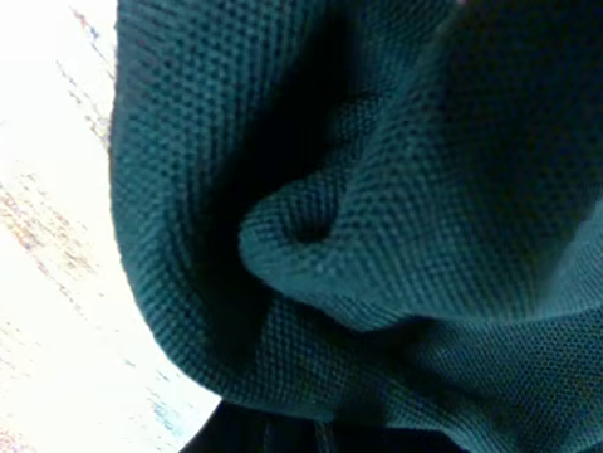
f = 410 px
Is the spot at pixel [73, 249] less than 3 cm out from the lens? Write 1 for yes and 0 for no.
0

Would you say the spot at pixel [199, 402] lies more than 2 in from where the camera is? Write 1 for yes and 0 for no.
1

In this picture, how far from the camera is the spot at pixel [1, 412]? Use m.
0.112 m

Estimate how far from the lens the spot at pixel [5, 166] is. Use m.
0.066 m

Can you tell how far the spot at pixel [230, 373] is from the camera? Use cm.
6.2 cm

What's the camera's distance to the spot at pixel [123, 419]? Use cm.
11.4 cm

